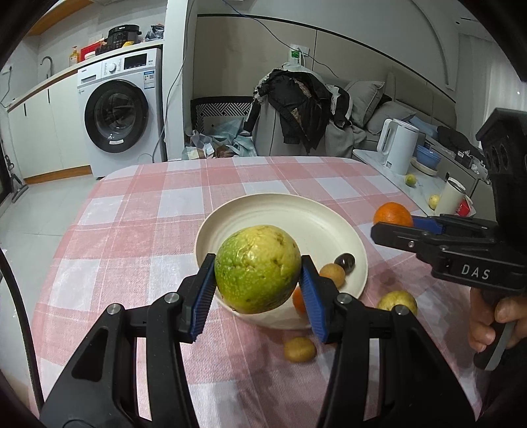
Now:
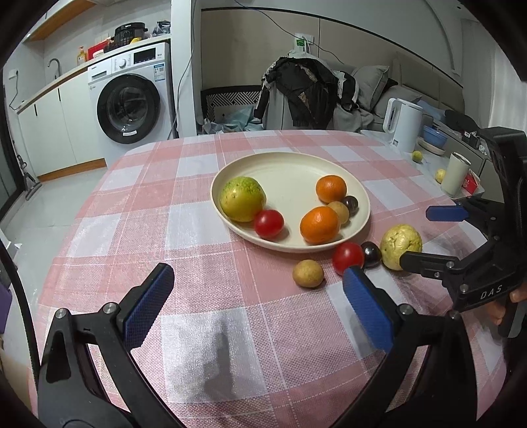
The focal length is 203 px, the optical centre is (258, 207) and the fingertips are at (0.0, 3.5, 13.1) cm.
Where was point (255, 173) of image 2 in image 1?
[244, 219]
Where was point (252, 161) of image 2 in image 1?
[242, 203]
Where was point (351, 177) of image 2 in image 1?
[347, 228]
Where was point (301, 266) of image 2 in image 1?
[292, 344]
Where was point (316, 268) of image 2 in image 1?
[307, 346]
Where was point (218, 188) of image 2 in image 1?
[203, 240]
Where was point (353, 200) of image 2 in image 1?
[350, 258]
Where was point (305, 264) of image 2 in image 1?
[296, 342]
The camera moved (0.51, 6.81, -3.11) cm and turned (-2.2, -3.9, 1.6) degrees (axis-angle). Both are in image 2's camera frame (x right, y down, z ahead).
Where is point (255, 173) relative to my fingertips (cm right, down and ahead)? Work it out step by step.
In image 1: (244, 219)
Lens distortion: small
Corrected for the turn = (244, 219) rotated by (2.2, 3.9, -1.6) degrees = (258, 211)
Parallax in y = 211 - 173 = 38 px
Pixels from centre = 211 - 207 = 4 px
Depth = (focal length * move down - pixels from centre * move ahead) / parallax = (203 * 6.81 - 4 * (-3.11)) / 38 = (1382.43 - (-12.44)) / 38 = 1394.87 / 38 = 36.7 cm
Right of the camera ~ -0.7 cm
Down from the camera ~ -6.0 cm
Offset = (right, down, depth) - fingertips = (-0.7, -6.0, 36.7) - (0.0, 3.5, 13.1) = (-0.7, -9.5, 23.6) cm
Would the fingertips close on that exact spot? no
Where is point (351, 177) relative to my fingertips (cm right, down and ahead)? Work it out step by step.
In image 1: (347, 228)
Lens distortion: too large to triangulate
Depth by eye ~ 32.5 cm
Right of the camera ~ 16.1 cm
Down from the camera ~ -5.1 cm
Offset = (right, down, depth) - fingertips = (16.1, -5.1, 32.5) - (0.0, 3.5, 13.1) = (16.1, -8.6, 19.4) cm
Would the fingertips close on that exact spot? no
